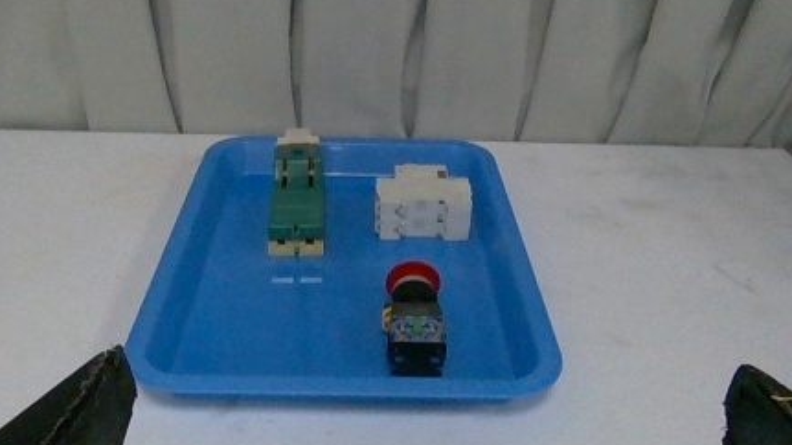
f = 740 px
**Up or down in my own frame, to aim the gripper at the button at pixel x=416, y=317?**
down

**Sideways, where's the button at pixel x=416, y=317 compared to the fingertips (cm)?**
3.4 cm right

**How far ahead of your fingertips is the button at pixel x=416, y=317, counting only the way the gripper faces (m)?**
0.293 m

